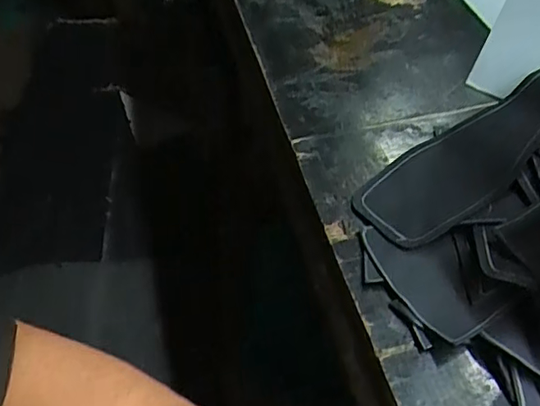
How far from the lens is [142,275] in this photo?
66.6cm

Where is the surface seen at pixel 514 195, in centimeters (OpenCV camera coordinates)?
(15.5, -0.5, 34.1)

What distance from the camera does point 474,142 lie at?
1.251 ft

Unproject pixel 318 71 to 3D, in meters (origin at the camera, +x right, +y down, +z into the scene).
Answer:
(0.041, -0.111, 0.456)

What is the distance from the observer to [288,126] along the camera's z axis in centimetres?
42.2

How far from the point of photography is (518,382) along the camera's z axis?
29.3 centimetres

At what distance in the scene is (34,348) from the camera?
0.971 feet

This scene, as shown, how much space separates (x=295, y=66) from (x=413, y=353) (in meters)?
0.263

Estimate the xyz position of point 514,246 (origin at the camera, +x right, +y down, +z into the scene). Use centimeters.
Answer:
(14.1, 2.5, 31.1)

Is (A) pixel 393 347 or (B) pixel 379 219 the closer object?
(A) pixel 393 347

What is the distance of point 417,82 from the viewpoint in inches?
17.56

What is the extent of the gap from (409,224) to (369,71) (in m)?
0.160

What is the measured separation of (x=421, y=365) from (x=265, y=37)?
0.309m

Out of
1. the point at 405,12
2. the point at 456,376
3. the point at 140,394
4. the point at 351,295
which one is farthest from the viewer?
the point at 405,12

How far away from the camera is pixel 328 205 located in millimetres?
380

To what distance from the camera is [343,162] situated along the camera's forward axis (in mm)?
400

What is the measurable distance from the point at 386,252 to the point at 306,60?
7.71 inches

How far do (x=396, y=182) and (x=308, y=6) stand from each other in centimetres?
22.5

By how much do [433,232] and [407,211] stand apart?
2.6cm

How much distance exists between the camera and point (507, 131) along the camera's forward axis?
0.371 metres

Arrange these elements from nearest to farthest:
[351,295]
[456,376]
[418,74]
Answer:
[456,376]
[351,295]
[418,74]

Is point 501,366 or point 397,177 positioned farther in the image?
point 397,177

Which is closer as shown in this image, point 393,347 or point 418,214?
point 393,347
